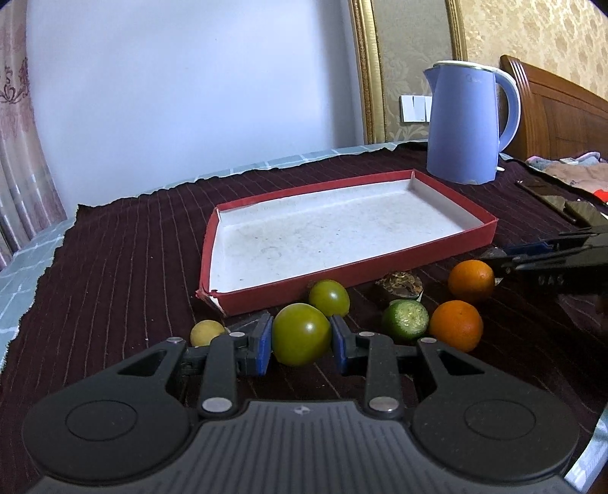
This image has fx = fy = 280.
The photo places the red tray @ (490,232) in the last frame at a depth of 10.6 inches.
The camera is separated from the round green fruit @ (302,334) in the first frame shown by 5.0 inches.
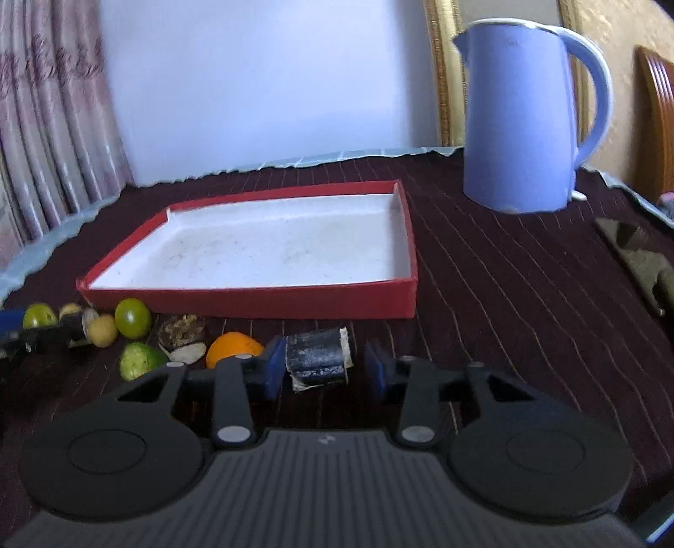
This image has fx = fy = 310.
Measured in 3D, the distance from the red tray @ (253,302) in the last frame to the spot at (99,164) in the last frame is 49.6 inches.
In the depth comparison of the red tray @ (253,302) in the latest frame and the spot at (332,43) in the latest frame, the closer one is the red tray @ (253,302) in the latest frame.
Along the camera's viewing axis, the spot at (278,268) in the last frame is 10.8 inches out.
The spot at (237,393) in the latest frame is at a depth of 2.9 inches.
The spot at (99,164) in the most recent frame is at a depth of 38.7 inches.
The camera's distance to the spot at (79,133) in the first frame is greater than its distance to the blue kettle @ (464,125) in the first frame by 13.0 inches.
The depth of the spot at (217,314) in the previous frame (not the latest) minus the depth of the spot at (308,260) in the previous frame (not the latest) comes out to -2.2 inches.
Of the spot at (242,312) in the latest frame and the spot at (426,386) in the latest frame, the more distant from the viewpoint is the spot at (242,312) in the latest frame.
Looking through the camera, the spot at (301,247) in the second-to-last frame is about 12.7 inches away.
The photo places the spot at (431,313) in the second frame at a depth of 7.8 inches.
